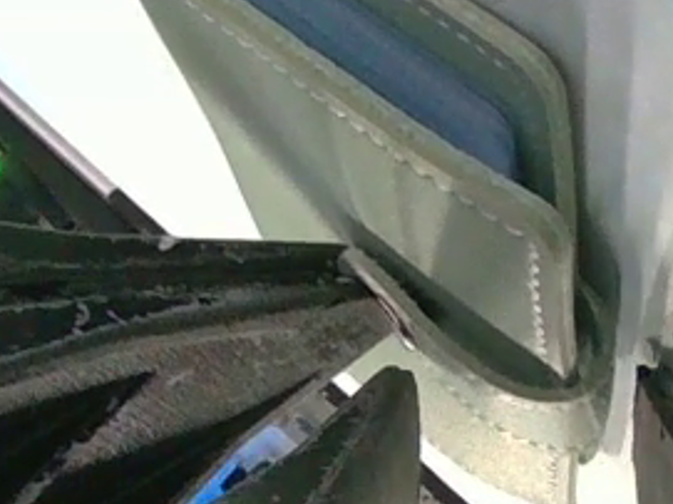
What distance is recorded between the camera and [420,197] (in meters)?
0.117

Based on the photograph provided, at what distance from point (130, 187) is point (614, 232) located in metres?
0.255

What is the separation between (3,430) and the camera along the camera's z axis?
0.139m

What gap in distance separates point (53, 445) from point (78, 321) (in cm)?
1.9

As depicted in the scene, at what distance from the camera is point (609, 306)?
0.436ft

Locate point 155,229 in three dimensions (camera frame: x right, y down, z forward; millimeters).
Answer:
(-62, -8, 396)

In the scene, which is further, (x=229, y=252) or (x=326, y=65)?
(x=229, y=252)

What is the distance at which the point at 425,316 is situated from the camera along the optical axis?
0.463 ft

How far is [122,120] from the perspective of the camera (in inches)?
11.49

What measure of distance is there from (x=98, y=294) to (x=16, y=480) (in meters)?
0.026

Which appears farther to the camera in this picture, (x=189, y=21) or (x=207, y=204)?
(x=207, y=204)

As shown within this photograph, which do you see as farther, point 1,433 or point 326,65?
point 1,433

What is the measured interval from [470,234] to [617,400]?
5.5cm

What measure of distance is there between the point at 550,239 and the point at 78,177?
0.342 m

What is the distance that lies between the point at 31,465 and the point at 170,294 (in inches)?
1.08

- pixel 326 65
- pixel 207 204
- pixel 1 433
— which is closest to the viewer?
pixel 326 65

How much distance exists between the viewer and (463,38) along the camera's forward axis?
0.355ft

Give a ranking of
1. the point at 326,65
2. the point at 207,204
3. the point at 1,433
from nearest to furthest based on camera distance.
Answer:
the point at 326,65 < the point at 1,433 < the point at 207,204

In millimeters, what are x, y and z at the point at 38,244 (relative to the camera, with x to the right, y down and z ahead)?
(-36, -1, 142)

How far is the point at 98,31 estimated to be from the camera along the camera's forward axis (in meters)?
0.243

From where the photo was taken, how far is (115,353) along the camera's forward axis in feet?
0.442

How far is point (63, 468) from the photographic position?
0.147m

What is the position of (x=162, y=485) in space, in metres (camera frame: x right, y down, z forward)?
(-0.024, 0.034, 0.160)
